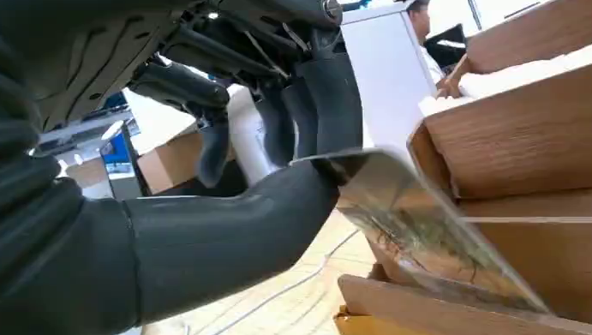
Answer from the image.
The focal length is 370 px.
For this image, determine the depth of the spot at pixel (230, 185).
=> 106.2 cm
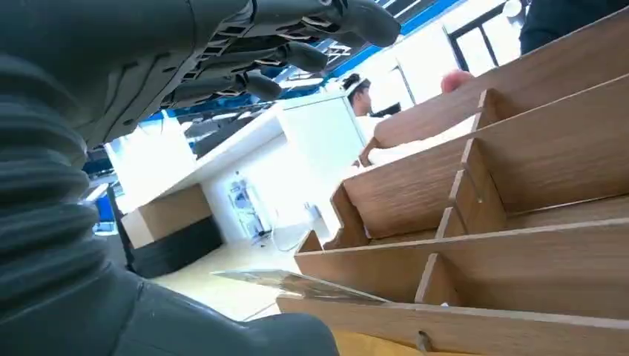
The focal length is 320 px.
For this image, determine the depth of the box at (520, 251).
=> 10.8 cm
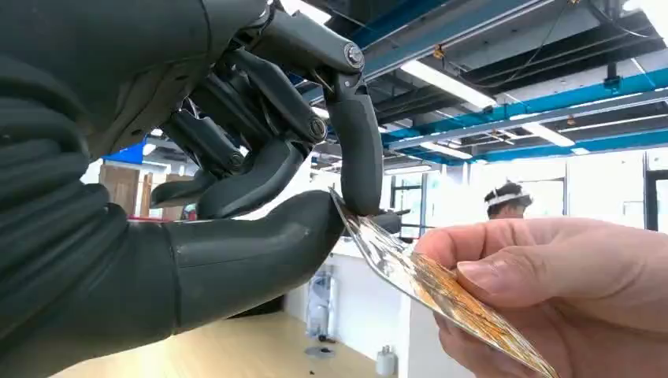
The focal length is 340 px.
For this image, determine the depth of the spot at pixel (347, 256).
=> 78.4 cm
